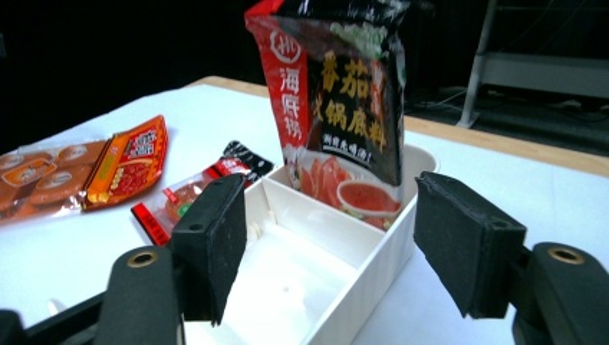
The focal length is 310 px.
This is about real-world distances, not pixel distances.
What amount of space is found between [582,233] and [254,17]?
0.32m

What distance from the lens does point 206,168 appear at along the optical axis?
374mm

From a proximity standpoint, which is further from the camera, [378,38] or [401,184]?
[401,184]

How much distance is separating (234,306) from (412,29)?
5.261ft

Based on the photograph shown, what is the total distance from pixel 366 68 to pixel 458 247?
4.78 inches

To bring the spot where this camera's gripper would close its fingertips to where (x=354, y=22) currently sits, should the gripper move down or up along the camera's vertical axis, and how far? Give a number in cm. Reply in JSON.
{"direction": "up", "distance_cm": 7.7}

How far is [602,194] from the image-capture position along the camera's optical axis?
30.5cm

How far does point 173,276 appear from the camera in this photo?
61mm

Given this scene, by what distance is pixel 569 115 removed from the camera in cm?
164.1

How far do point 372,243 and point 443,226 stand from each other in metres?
0.15

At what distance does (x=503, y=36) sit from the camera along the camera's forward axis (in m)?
1.55

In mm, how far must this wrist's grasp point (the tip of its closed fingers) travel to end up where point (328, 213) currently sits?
131

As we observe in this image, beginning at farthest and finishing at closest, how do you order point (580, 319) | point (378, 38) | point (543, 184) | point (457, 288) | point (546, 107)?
point (546, 107) > point (543, 184) > point (378, 38) > point (457, 288) > point (580, 319)

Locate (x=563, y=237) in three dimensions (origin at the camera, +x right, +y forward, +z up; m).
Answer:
(0.224, 0.268, -0.056)

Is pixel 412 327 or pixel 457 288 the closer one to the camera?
pixel 457 288

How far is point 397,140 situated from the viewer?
0.559ft

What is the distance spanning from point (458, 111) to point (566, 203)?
65.75 inches

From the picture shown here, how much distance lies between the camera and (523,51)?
5.140 feet

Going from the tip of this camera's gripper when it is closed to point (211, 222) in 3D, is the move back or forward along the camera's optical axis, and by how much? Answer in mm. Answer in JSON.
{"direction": "back", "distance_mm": 40}

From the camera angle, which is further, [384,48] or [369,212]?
[369,212]

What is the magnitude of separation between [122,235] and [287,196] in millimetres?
188

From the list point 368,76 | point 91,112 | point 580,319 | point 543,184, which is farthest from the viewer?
point 91,112

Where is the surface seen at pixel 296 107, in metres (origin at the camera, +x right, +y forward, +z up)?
(-0.006, 0.249, 0.052)

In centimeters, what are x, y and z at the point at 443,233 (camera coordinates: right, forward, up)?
(3.7, 8.4, -1.6)

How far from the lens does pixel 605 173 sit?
34.3 cm

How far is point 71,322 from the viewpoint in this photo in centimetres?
5.8

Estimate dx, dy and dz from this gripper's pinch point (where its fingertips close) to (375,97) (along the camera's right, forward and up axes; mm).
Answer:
(30, 58, 48)
